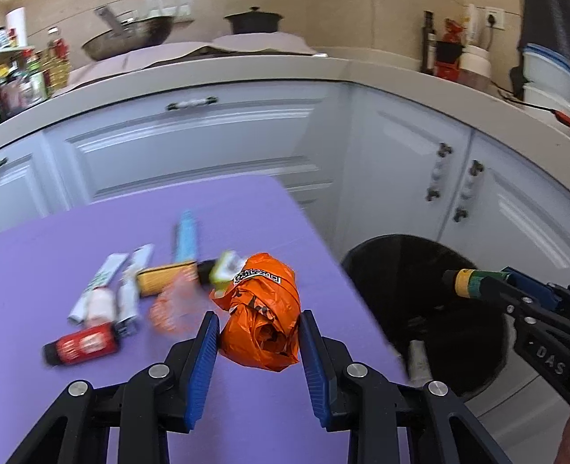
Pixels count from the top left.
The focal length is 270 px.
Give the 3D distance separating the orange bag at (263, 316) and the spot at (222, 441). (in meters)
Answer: approx. 0.096 meters
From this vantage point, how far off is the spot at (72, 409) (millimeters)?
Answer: approx. 44 millimeters
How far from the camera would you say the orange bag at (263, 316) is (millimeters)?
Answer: approx. 104 millimeters
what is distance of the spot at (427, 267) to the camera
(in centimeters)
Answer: approx. 40.9 centimeters
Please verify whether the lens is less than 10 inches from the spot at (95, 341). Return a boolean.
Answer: true
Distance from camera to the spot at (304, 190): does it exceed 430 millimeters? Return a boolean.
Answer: true
